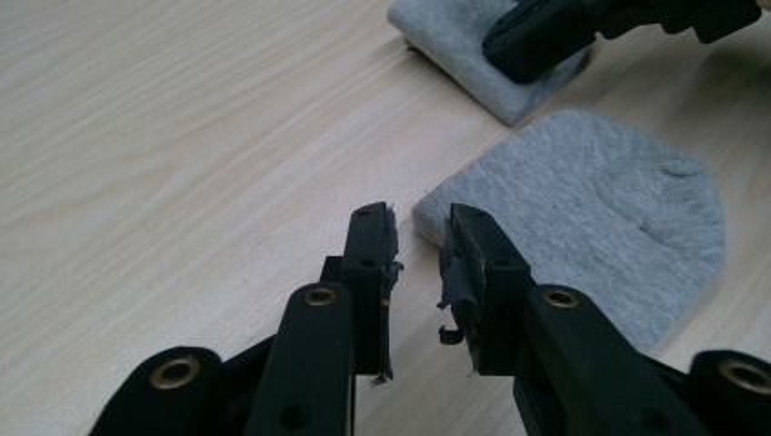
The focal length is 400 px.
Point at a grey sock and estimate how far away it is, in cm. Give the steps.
Location: (600, 200)
Edge pixels: (481, 158), (712, 277)
Size in pixels = sqrt((712 - 481)^2 + (277 - 158)^2) = 260 px
Actual size: about 8.1 cm
Depth = focal length * actual size / size in pixels = 400 * 8.1 / 260 = 12.5 cm
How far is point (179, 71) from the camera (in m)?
0.206
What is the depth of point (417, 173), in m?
0.165
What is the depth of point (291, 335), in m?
0.061
